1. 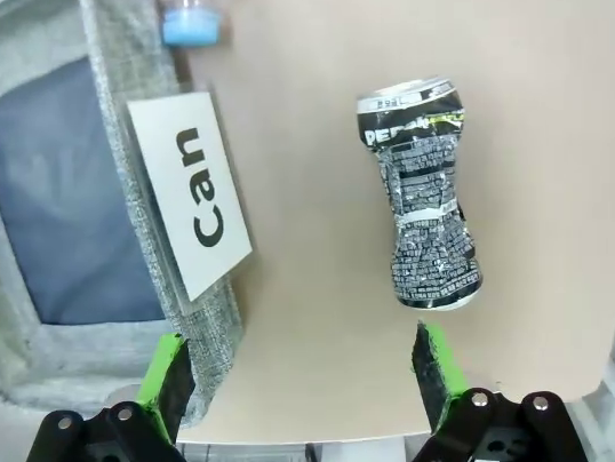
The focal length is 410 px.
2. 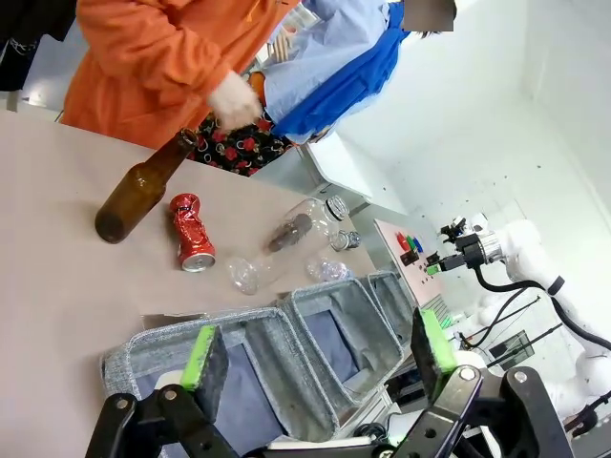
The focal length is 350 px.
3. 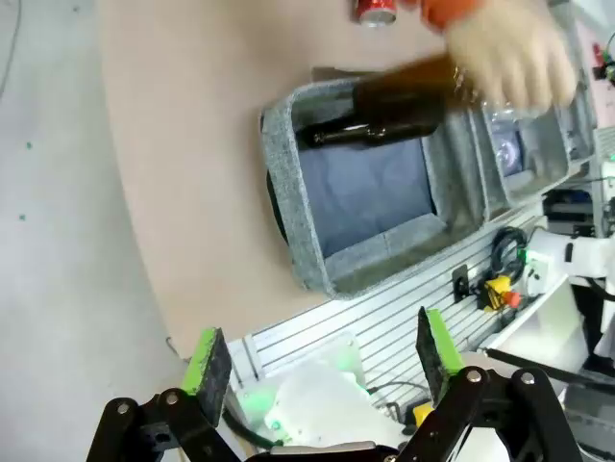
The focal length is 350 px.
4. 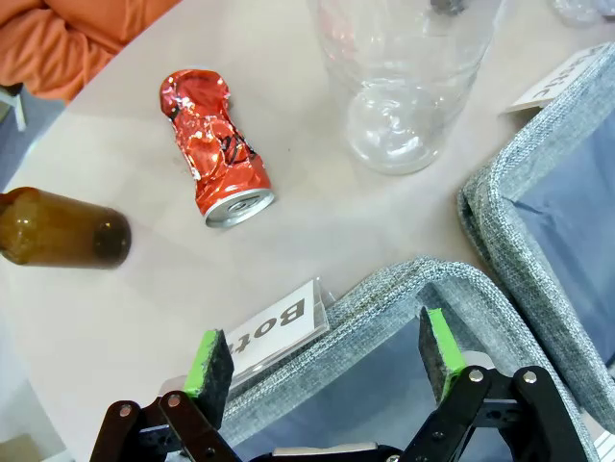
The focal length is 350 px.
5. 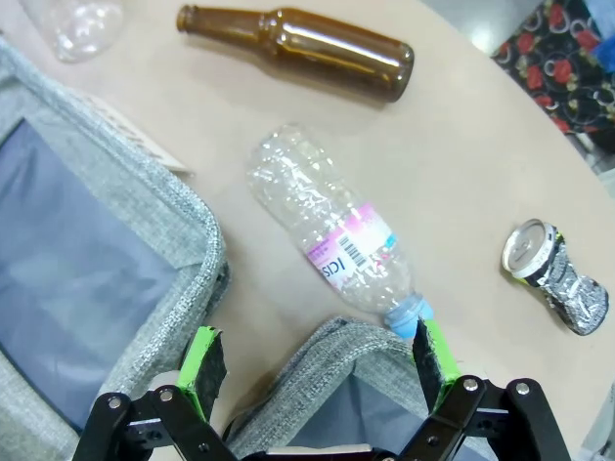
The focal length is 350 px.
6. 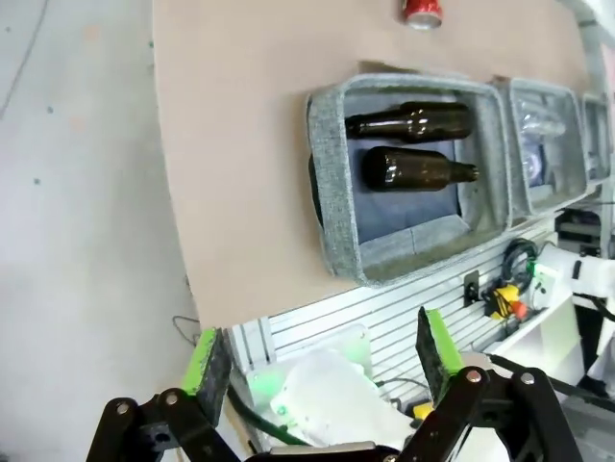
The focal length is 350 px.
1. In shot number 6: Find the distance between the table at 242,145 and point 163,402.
30.2 centimetres
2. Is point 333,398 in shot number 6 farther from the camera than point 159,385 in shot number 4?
Yes
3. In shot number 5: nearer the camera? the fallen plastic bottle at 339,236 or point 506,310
The fallen plastic bottle at 339,236
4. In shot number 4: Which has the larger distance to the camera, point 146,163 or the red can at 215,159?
Point 146,163
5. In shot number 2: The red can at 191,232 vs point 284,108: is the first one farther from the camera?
No
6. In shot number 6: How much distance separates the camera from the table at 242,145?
35.5 centimetres
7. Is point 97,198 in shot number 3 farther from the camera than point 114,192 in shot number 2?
Yes
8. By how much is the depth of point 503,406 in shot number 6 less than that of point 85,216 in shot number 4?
13.8 centimetres
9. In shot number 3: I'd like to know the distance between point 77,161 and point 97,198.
14.8 centimetres
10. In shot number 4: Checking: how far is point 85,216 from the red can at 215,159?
11.0 centimetres
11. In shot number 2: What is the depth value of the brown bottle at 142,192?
36.8 centimetres
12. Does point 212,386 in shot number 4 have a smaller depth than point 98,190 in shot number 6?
Yes
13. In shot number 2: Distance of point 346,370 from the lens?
71.1 centimetres
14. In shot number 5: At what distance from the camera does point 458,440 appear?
7.3 centimetres
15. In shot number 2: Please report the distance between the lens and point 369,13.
102.9 centimetres
